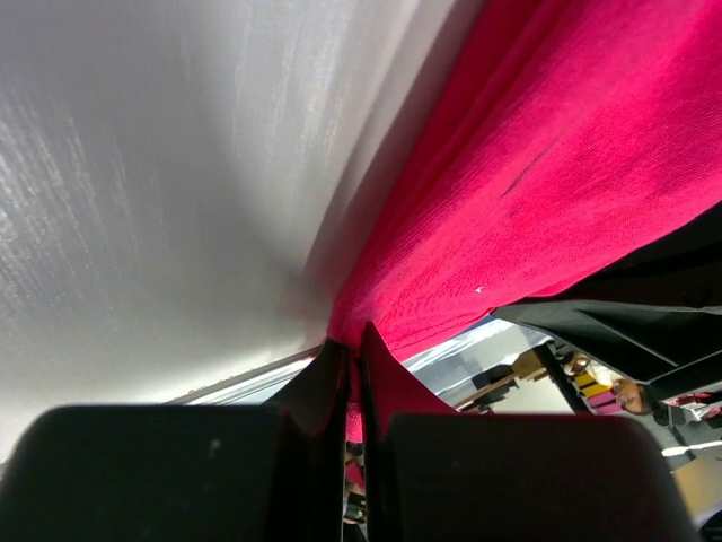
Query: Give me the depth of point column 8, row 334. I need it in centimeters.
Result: 6.8 centimeters
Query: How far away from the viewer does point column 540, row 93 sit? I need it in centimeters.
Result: 7.3 centimeters
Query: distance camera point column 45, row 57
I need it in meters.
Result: 0.037 meters
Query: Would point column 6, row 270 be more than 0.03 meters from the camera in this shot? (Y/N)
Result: Y
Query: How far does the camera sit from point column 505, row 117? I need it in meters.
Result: 0.076 meters
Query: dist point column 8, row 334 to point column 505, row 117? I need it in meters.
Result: 0.088 meters
